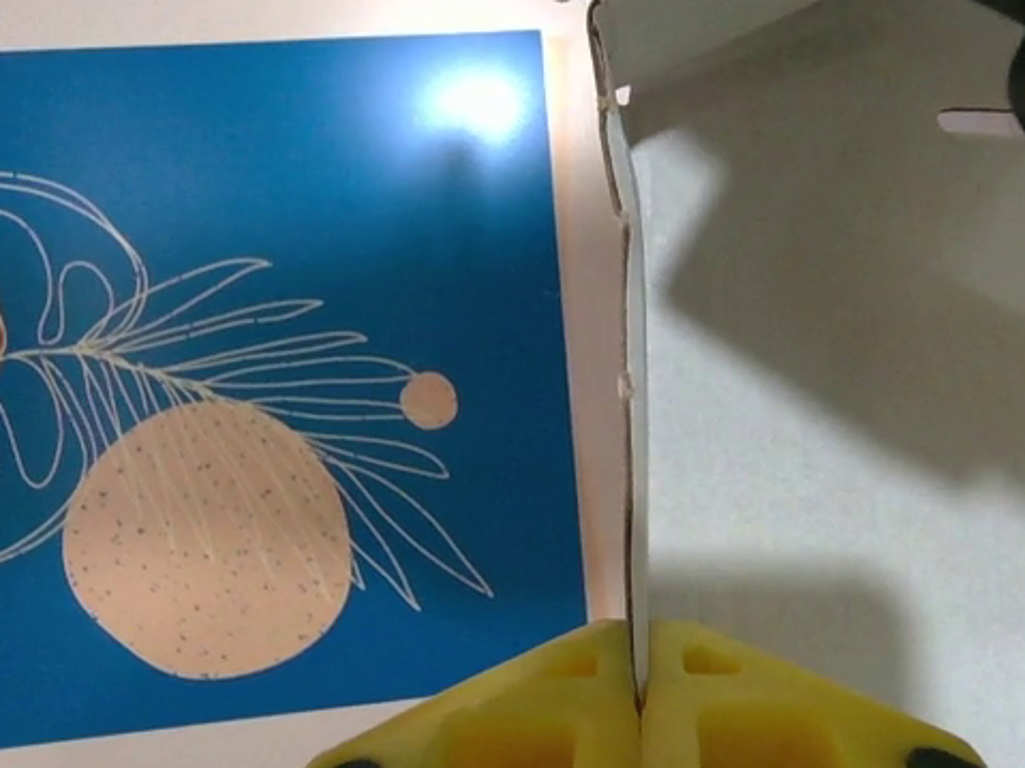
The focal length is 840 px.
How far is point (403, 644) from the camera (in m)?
0.533
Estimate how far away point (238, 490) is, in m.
0.520
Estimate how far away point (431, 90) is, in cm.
52.4
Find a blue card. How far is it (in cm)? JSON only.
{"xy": [259, 480], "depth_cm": 52.1}
